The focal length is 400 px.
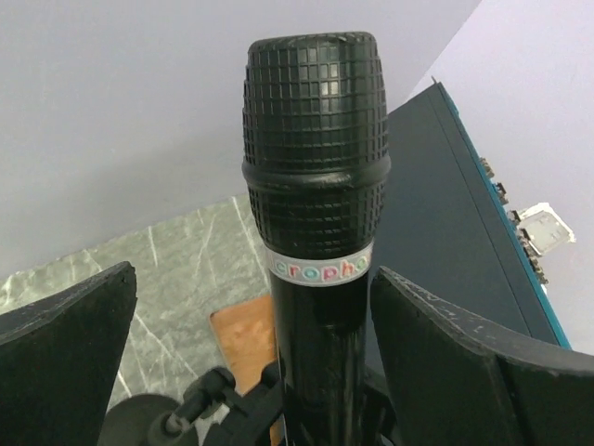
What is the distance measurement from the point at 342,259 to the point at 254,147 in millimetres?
42

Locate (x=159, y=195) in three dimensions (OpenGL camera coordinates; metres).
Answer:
(-0.181, 0.036, -0.513)

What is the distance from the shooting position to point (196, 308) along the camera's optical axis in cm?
51.4

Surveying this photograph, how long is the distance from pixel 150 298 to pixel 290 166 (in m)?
0.441

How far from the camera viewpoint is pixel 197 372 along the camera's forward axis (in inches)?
18.48

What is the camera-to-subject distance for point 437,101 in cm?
51.7

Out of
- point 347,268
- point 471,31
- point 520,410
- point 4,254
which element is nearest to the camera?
point 520,410

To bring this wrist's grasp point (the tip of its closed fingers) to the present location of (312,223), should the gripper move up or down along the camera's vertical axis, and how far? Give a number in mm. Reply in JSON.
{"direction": "up", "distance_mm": 18}

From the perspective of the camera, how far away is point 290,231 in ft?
0.387

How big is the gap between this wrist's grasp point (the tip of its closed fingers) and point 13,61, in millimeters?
256

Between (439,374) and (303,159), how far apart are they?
0.062 meters

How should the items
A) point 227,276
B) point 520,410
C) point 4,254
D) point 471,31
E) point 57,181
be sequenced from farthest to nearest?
point 471,31 → point 227,276 → point 4,254 → point 57,181 → point 520,410

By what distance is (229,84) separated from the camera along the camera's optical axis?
17.00 inches

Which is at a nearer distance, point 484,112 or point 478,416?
point 478,416

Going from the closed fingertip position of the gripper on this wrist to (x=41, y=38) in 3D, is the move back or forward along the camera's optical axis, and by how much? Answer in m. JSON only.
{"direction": "forward", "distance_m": 0.120}

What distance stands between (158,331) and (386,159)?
43.2 centimetres

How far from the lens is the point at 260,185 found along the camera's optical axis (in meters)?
0.117

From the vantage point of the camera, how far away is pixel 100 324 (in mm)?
110

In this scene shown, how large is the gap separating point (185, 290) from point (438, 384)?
1.540 feet

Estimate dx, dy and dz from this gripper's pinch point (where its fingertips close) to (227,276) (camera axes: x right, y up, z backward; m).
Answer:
(-0.082, -0.057, -0.414)

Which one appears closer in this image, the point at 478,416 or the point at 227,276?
the point at 478,416

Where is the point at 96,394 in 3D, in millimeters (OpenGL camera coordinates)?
(-57, -48, -109)

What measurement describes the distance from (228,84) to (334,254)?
35.9 centimetres

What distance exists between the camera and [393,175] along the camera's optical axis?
19.96 inches

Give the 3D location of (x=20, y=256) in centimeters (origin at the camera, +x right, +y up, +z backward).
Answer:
(-31.4, -3.8, -43.1)

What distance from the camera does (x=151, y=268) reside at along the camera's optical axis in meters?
0.519
